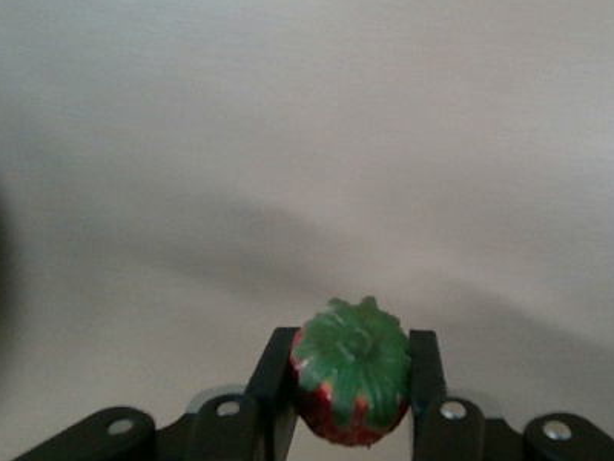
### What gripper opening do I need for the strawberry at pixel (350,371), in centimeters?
2.6

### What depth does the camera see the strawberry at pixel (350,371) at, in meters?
0.131

